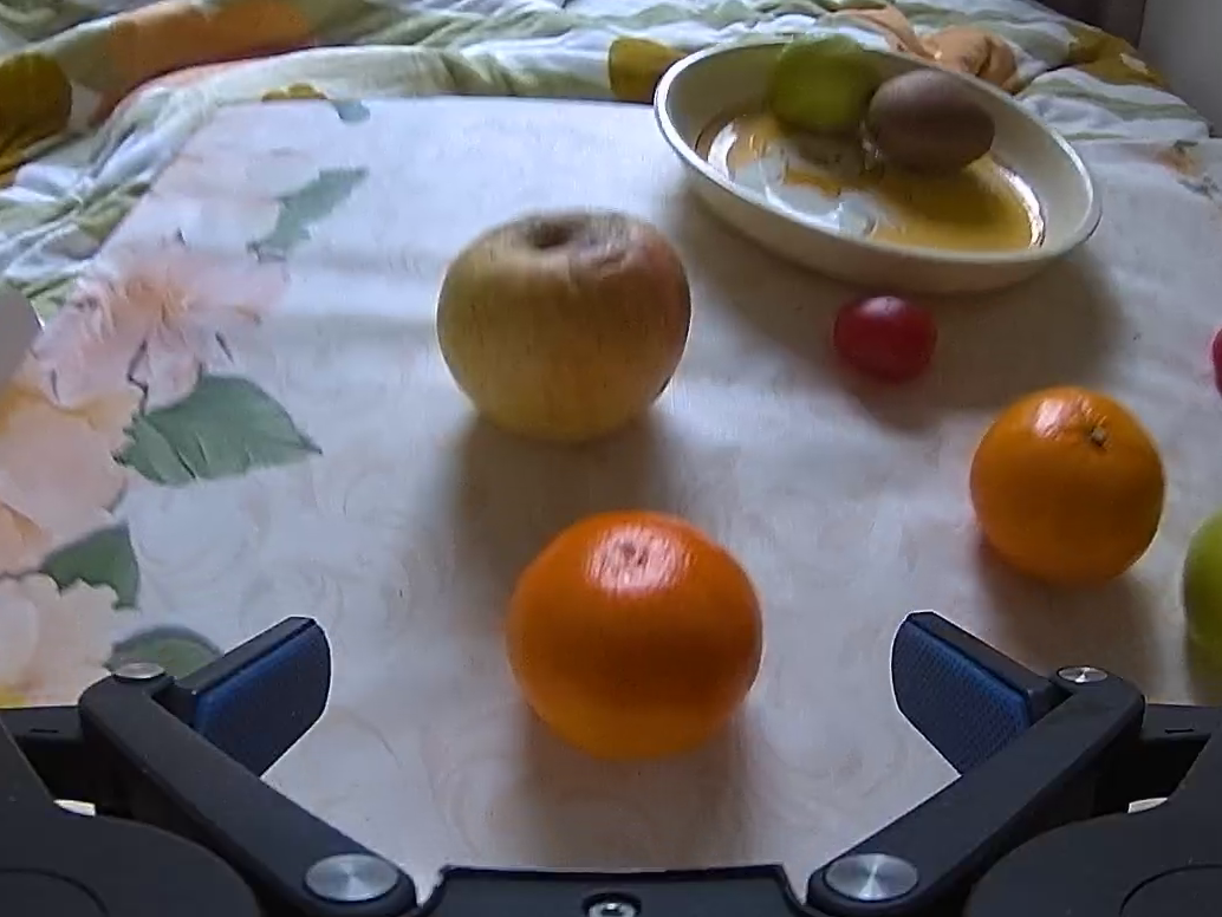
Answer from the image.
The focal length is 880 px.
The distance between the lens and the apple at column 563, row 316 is 22 centimeters.
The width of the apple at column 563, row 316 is 7 centimeters.
